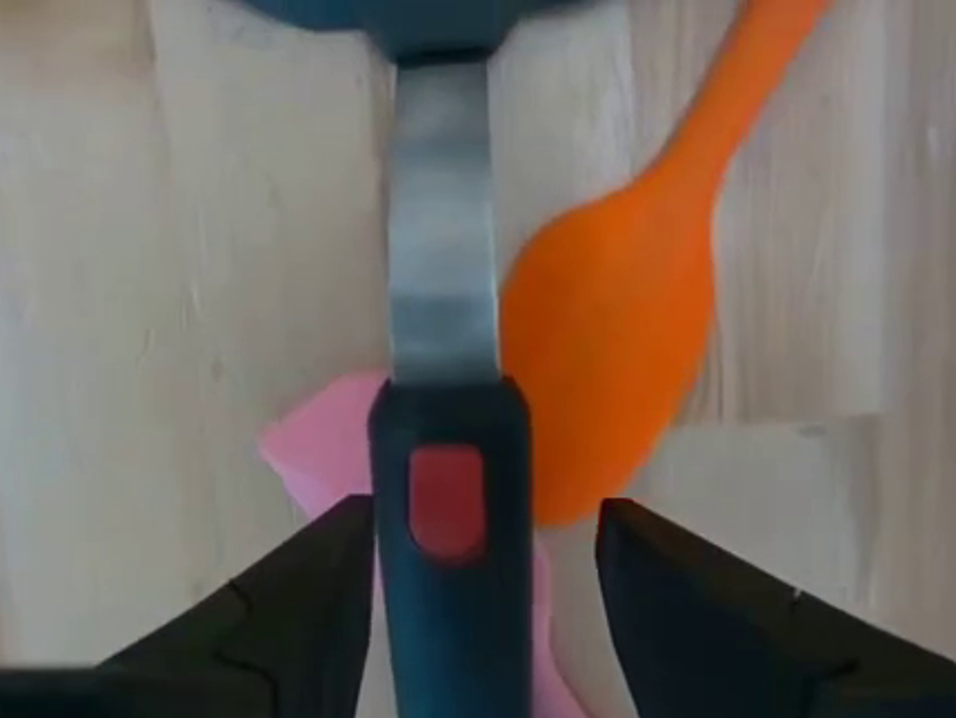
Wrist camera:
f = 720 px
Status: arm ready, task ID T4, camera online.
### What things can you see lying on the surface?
an orange utensil, a pink utensil, a dark-handled utensil with a metal shaft

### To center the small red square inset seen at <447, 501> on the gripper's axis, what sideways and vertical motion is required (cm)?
0.6 left, then 0.2 up

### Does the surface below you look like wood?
Yes, the surface looks like pale wood.

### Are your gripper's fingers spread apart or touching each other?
spread apart

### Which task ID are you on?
The task ID is T4.

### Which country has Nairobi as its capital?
Kenya

